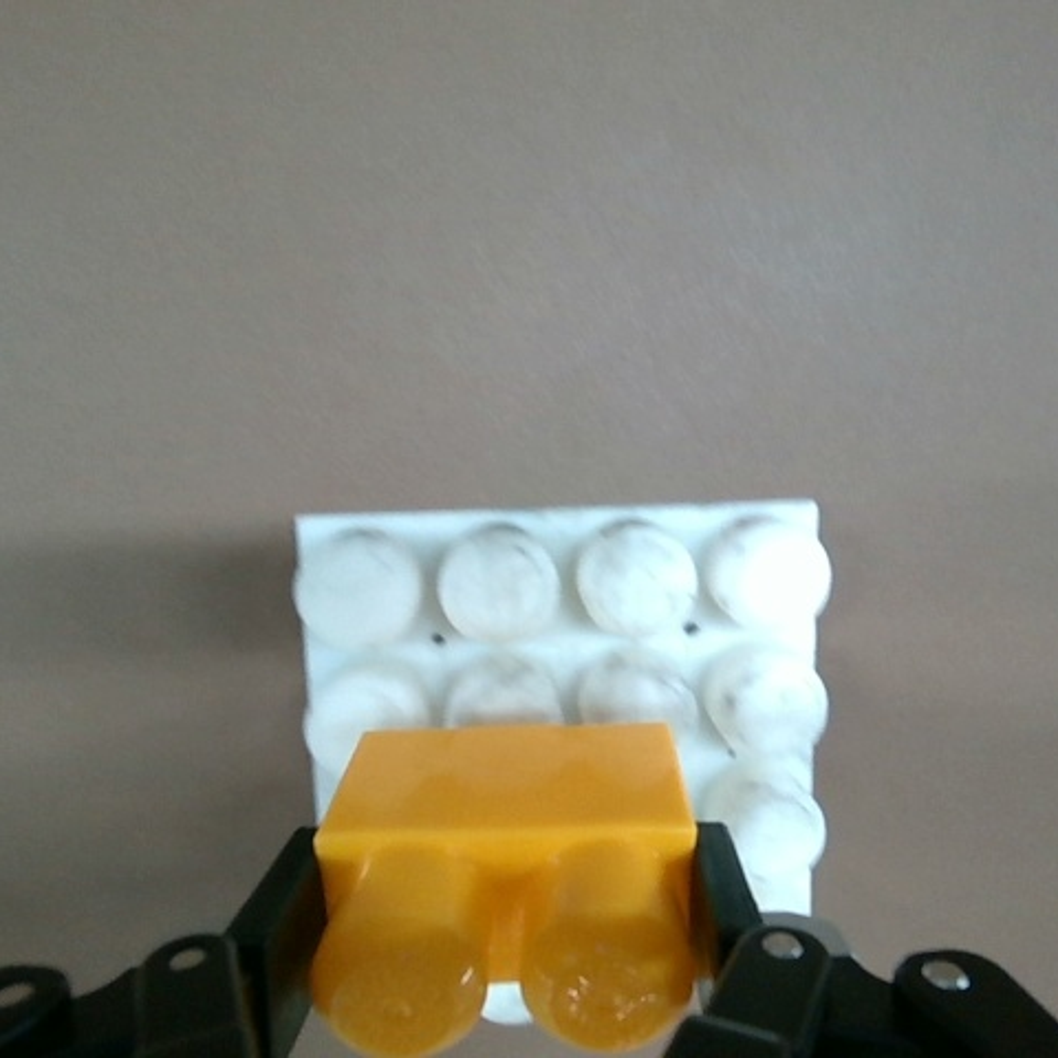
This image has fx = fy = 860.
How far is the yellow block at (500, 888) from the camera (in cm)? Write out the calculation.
True span ≈ 6.1 cm
Edges: (326, 895), (694, 882)
Span in the image = √((694 − 326)² + (895 − 882)²) = 368 px
Distance = focal length × true span ÷ span in the image = 860 × 6.1 ÷ 368 = 14.3 cm
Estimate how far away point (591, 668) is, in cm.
20.9
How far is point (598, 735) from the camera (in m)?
0.172
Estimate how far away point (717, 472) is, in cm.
21.5
